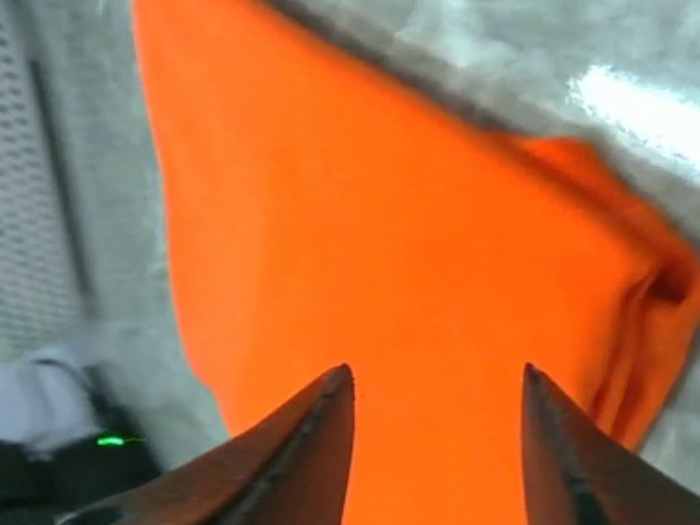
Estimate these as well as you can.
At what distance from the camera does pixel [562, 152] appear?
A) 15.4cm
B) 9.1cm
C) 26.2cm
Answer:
A
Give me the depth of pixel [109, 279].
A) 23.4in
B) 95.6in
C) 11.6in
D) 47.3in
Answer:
A
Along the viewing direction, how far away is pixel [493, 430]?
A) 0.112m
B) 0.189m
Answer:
B
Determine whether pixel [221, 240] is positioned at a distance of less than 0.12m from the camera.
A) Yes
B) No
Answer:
B
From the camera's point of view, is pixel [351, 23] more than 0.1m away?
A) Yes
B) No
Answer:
A
